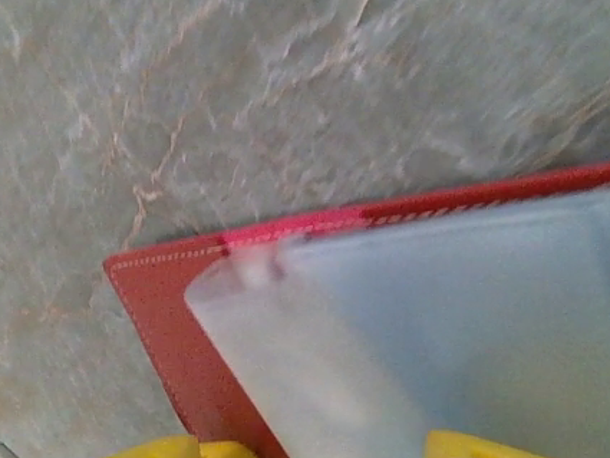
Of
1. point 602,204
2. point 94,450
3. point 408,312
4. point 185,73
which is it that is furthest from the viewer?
point 94,450

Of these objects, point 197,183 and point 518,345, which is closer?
point 518,345

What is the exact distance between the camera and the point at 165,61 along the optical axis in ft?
0.417

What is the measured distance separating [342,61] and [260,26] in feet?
0.064

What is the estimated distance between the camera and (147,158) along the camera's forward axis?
14.8 cm

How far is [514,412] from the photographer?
8.7 centimetres

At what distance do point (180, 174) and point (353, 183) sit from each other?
0.055 m

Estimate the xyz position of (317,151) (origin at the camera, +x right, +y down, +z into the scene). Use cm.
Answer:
(0.2, -1.5, 10.6)

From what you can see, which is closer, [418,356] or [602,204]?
[602,204]

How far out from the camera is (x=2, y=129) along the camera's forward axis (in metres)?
0.210

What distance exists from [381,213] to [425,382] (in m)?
0.031

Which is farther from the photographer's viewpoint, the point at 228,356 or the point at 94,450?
the point at 94,450

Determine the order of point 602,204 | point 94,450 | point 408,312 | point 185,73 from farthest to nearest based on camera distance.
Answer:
point 94,450, point 185,73, point 408,312, point 602,204

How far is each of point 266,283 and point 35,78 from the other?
0.110 metres

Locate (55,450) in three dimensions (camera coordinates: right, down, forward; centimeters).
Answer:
(-16.6, 14.7, 36.6)

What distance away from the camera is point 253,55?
0.108m

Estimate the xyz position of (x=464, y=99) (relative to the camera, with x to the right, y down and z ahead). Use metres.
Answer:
(0.023, -0.019, 0.083)

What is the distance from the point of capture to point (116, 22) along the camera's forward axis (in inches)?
5.30

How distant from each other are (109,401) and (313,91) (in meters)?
0.199

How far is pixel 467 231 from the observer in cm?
8.1

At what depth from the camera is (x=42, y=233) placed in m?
0.223

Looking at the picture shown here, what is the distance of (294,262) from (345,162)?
0.022m

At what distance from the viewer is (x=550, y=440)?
0.278 feet
